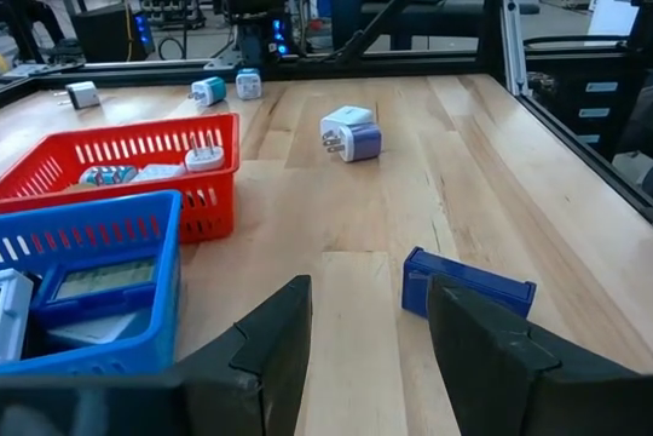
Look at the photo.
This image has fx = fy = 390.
the blue basket located at 27,241 side-to-side offset from the jaws:
18.3 cm left.
fingertips → the small display located at 92,280:
16.9 cm.
the blue basket located at 27,241 offset from the jaw tips along pointing direction:
10.3 cm.
